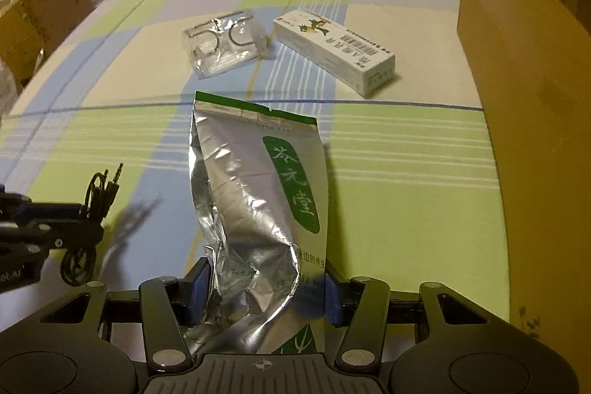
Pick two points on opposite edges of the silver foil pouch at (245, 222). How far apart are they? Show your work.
Real span ≈ 5.2 cm
Endpoints: (199, 222), (326, 224)
Apparent span = sqrt((326 - 199)^2 + (224 - 222)^2) = 127 px
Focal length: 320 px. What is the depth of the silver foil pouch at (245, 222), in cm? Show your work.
Distance from the camera = focal length * real span / apparent span = 320 * 5.2 / 127 = 13.1 cm
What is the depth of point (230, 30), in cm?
28.5
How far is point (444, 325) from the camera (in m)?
0.063
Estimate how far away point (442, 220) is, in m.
0.179
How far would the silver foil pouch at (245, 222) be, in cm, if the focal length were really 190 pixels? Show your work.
Distance from the camera = focal length * real span / apparent span = 190 * 5.2 / 127 = 7.8 cm
